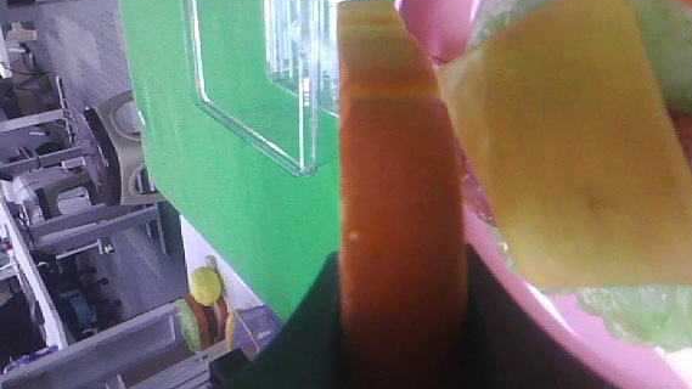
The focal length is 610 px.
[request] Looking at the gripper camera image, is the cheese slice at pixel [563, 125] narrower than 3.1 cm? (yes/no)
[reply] no
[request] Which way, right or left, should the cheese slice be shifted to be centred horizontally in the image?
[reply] left
